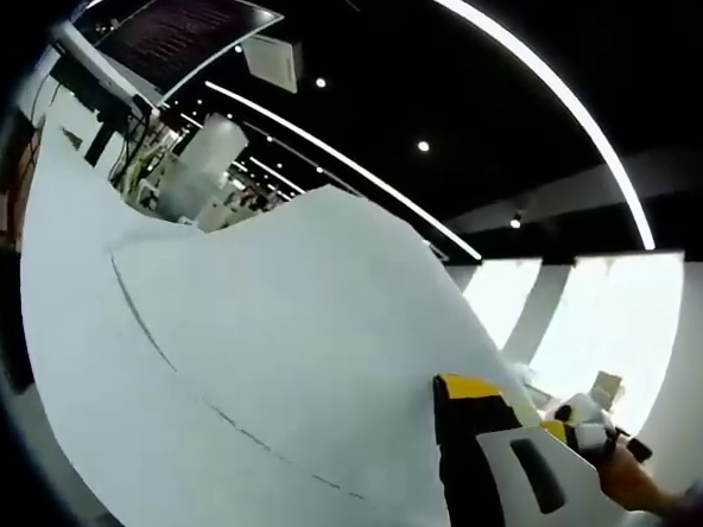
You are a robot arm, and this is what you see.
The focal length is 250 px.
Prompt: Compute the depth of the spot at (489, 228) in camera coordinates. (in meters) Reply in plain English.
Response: The spot at (489, 228) lies at roughly 3.53 m from the camera.

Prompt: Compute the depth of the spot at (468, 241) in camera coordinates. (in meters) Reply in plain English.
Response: The spot at (468, 241) lies at roughly 4.48 m from the camera.

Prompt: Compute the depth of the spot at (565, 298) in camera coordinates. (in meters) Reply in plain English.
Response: The spot at (565, 298) lies at roughly 2.28 m from the camera.

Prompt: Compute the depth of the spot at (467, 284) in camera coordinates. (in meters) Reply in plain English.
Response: The spot at (467, 284) lies at roughly 4.71 m from the camera.

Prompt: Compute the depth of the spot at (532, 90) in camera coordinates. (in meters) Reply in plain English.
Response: The spot at (532, 90) lies at roughly 1.19 m from the camera.

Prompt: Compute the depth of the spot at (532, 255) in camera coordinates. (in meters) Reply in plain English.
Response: The spot at (532, 255) lies at roughly 3.32 m from the camera.

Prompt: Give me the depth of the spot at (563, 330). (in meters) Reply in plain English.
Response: From the viewpoint of this photo, the spot at (563, 330) is 2.11 m away.

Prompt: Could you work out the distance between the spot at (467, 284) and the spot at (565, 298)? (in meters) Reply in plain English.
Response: Between the spot at (467, 284) and the spot at (565, 298), the distance is 2.45 m.

